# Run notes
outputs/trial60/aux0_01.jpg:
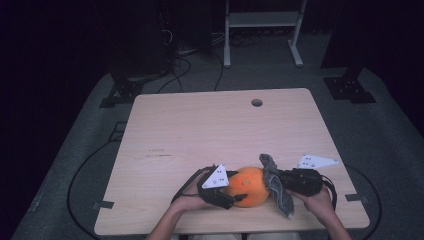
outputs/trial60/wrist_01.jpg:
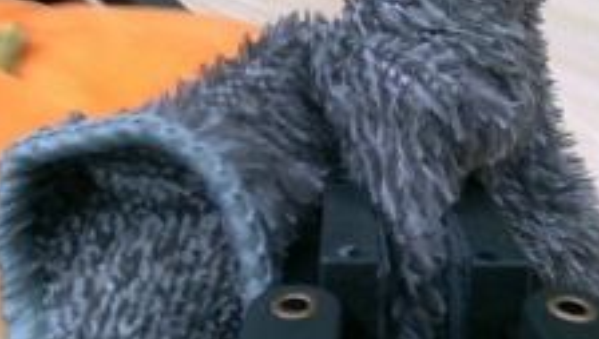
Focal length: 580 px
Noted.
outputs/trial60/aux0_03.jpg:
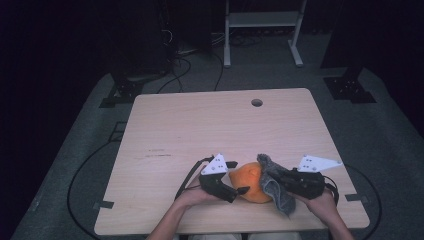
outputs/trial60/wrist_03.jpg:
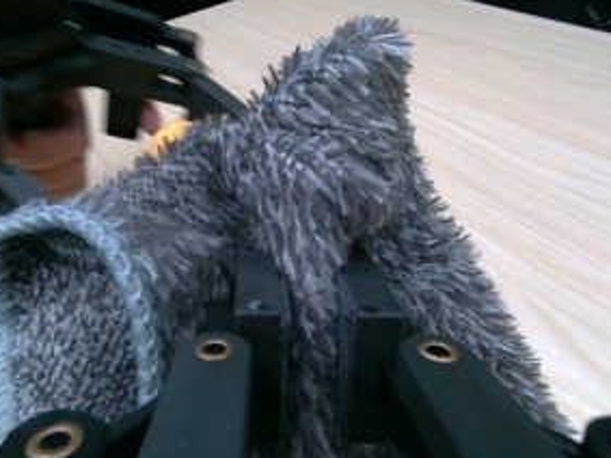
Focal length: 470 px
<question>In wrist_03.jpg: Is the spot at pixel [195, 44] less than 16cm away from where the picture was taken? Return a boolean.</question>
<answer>false</answer>
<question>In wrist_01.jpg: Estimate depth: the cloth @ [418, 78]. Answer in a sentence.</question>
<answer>From the look of it, the cloth @ [418, 78] is 8.6cm from the camera.</answer>
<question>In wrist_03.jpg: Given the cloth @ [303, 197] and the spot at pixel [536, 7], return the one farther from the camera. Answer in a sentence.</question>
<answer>For the cloth @ [303, 197] versus the spot at pixel [536, 7], the deeper object is the spot at pixel [536, 7].</answer>
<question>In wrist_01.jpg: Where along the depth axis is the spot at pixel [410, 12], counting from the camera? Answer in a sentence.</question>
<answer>The estimated depth of the spot at pixel [410, 12] from the camera is 8.8cm.</answer>
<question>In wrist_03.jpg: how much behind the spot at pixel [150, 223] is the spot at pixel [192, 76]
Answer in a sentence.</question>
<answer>The front-to-back separation from the spot at pixel [150, 223] back to the spot at pixel [192, 76] is 10.3cm.</answer>
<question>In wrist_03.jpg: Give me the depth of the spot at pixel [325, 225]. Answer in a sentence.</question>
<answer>The distance from the camera to the spot at pixel [325, 225] is 8.9cm.</answer>
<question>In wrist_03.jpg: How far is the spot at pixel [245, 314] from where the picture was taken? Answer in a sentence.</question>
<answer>The distance between the lens and the spot at pixel [245, 314] is 7.4cm.</answer>
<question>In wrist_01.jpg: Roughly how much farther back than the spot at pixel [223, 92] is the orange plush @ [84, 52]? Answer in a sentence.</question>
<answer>From the viewpoint, the orange plush @ [84, 52] is farther than the spot at pixel [223, 92] by approximately 3.0cm.</answer>
